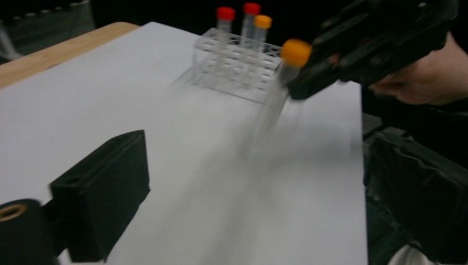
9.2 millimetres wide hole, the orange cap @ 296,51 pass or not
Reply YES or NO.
NO.
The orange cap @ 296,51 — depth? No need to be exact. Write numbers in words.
One hundred eighty millimetres.
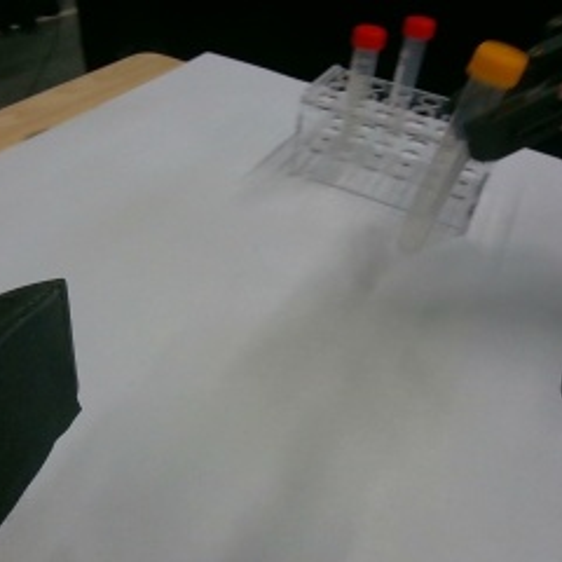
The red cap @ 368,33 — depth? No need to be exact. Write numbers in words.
Three hundred fifty-six millimetres.
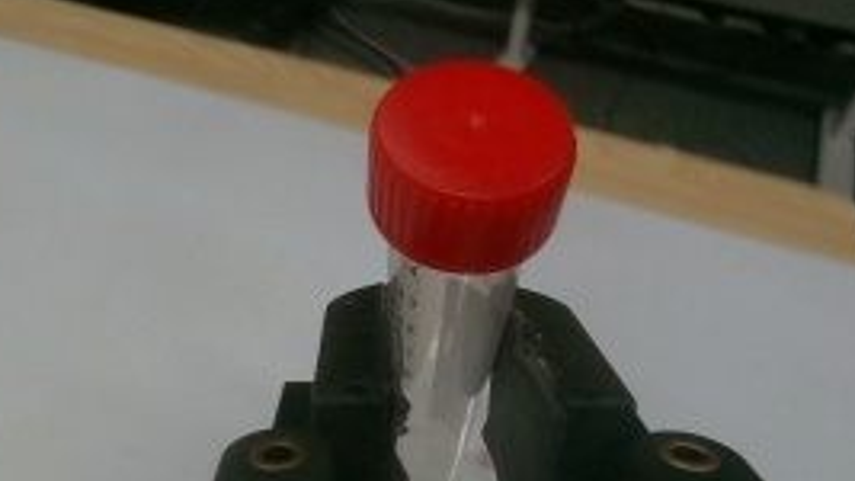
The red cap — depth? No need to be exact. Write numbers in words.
Fifty-seven millimetres.
